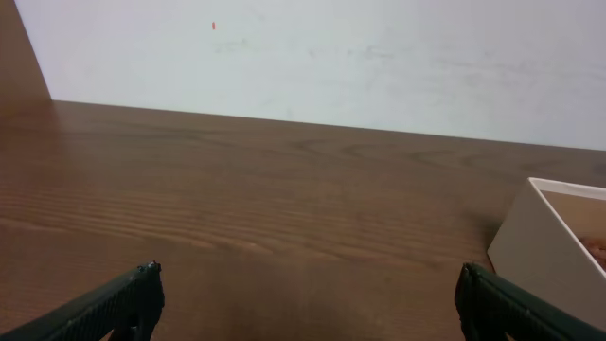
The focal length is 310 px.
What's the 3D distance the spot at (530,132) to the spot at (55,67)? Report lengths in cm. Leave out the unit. 95.2
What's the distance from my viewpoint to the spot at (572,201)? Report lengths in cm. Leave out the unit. 29.0
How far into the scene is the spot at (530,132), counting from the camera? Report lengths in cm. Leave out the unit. 59.8
